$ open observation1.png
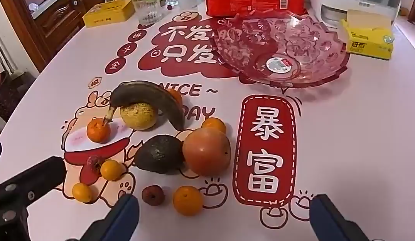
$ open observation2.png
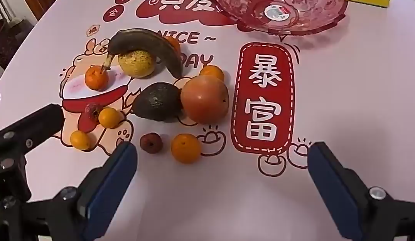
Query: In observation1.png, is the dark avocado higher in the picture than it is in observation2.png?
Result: No.
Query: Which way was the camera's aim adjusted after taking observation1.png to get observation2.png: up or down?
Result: Down.
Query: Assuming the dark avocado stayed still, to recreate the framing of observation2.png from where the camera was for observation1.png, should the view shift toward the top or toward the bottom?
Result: Toward the bottom.
